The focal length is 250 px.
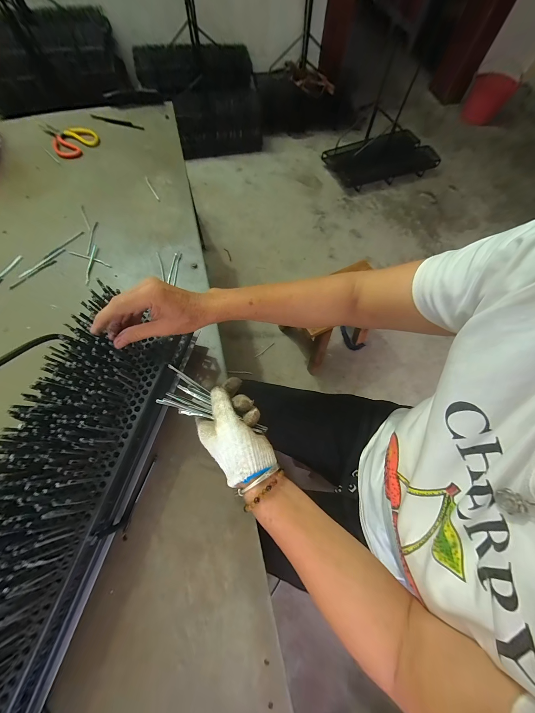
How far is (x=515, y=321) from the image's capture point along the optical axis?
0.184 m

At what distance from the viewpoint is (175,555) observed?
1.129 feet

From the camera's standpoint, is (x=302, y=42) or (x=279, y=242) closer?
(x=279, y=242)

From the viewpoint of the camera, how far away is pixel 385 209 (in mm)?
1432

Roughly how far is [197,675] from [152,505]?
0.201 metres

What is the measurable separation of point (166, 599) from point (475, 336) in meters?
0.474

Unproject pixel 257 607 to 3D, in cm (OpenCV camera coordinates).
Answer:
(-1.4, 33.4, 32.9)

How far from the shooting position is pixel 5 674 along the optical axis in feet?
0.779

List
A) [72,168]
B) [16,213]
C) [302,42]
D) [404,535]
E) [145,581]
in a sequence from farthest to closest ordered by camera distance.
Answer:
[302,42] > [72,168] > [16,213] > [145,581] > [404,535]

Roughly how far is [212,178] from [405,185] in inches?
47.23

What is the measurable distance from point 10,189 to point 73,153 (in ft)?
0.604

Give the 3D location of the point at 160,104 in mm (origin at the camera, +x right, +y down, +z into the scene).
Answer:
(-350, -821, 805)

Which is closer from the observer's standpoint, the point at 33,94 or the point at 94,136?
the point at 94,136

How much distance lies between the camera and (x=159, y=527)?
35.6 cm

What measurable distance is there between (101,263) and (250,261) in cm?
79.8

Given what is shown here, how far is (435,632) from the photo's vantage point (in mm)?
214

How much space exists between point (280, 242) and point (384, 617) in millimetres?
1373

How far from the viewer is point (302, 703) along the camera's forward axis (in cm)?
66.0

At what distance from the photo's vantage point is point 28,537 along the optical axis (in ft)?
0.808

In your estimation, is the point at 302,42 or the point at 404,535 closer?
the point at 404,535

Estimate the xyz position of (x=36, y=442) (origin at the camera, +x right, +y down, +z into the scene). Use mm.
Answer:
(-256, 95, 273)

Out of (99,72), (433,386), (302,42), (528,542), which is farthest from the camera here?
(302,42)

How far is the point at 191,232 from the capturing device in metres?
0.578
